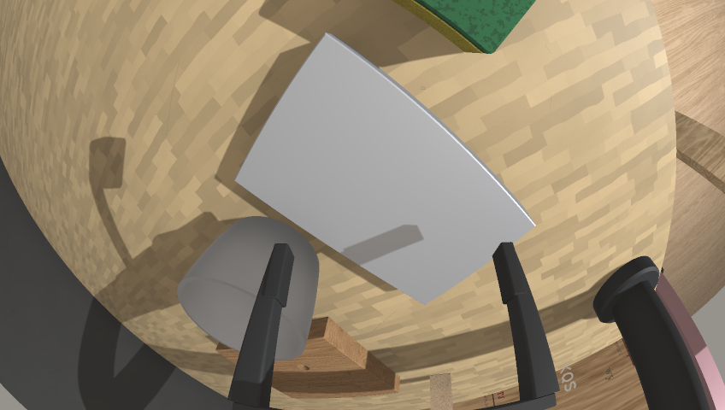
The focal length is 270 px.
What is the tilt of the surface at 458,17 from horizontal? About 0°.
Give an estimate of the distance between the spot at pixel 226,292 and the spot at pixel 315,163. About 14.6 cm.
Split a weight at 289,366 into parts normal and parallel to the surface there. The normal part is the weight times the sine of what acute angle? About 90°.
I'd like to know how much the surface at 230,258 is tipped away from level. About 88°.
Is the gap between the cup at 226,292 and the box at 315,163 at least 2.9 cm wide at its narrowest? No.
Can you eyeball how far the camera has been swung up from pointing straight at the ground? About 33°.
